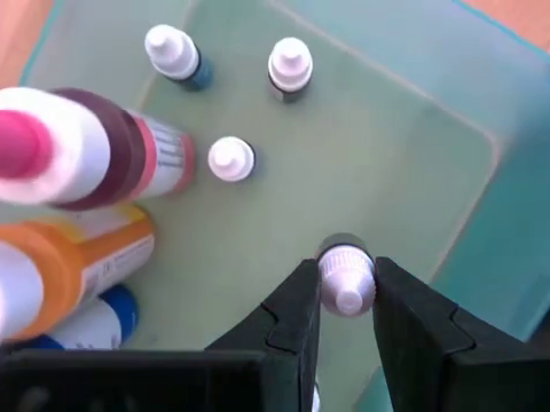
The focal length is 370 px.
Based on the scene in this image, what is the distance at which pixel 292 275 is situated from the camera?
0.09m

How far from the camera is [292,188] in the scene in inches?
7.18

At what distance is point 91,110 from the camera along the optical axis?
0.319 feet

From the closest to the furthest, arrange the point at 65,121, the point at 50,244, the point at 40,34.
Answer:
the point at 65,121 < the point at 50,244 < the point at 40,34

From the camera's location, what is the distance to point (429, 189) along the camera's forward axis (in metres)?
0.18

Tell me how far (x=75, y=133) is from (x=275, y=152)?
0.10 meters

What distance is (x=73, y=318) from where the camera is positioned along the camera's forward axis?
0.15 metres

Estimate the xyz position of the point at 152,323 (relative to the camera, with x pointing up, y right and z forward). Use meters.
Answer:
(-0.059, -0.061, 0.189)

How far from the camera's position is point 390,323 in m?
0.08

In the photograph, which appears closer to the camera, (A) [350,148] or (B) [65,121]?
(B) [65,121]

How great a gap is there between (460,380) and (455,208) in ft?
0.50

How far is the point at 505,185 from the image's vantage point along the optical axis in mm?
178

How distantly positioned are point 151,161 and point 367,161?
0.340 ft

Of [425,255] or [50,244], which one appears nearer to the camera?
[50,244]

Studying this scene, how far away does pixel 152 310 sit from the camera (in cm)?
18.8

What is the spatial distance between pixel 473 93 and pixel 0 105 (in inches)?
7.38

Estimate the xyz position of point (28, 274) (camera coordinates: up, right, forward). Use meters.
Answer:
(-0.018, -0.066, 0.103)
